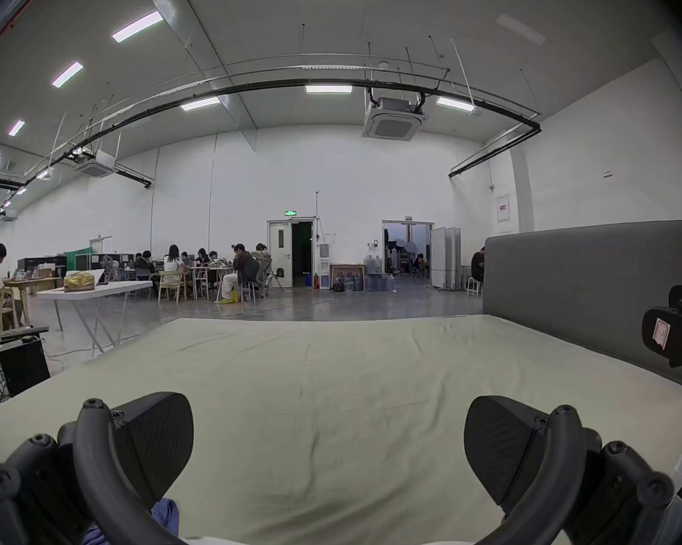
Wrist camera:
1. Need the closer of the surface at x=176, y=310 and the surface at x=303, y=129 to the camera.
the surface at x=176, y=310
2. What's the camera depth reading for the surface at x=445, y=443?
~36 centimeters
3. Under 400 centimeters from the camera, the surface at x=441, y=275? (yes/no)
no
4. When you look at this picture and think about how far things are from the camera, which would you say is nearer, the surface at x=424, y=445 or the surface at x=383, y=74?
the surface at x=424, y=445
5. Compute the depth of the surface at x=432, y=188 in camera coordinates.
~753 centimeters
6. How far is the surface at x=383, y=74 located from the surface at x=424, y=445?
~640 centimeters
